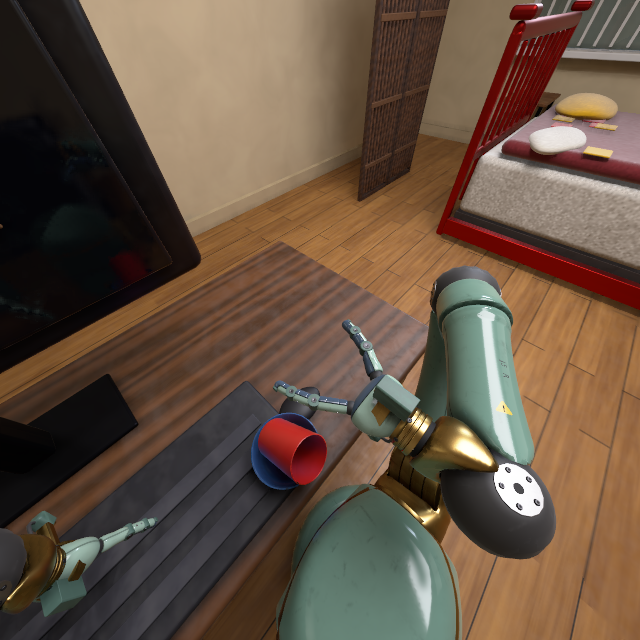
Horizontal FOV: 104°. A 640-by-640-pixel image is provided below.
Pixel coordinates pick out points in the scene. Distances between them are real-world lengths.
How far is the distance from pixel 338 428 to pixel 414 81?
3002mm

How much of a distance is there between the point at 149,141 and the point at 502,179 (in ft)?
8.10

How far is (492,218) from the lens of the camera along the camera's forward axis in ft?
6.18

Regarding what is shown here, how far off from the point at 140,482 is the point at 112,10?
7.677 feet

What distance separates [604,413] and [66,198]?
2.04 m

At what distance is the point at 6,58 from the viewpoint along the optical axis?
0.24 metres

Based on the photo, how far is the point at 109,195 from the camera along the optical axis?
342 millimetres

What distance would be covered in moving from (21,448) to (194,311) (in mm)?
423

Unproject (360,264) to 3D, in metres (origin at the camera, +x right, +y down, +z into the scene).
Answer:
(0.319, -0.437, 1.974)

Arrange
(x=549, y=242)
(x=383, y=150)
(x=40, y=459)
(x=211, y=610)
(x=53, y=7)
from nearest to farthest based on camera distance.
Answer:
(x=53, y=7) → (x=211, y=610) → (x=40, y=459) → (x=549, y=242) → (x=383, y=150)

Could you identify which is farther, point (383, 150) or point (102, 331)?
point (383, 150)

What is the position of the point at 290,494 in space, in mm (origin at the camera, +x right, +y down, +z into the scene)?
(-54, 321, 460)

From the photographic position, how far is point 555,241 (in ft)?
5.64

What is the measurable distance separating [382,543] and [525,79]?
282.5cm

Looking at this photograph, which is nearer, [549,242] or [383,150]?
[549,242]

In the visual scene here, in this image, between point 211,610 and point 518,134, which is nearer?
point 211,610

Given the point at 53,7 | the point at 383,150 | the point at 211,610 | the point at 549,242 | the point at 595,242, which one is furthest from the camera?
the point at 383,150

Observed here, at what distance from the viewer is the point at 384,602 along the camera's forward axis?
23.4 centimetres

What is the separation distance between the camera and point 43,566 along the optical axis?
21.6 cm

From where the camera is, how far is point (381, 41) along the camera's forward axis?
1.75 meters

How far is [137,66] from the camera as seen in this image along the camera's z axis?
5.080ft

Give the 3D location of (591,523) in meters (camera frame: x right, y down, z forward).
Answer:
(1.055, 0.791, 0.973)

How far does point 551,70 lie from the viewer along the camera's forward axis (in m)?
2.06
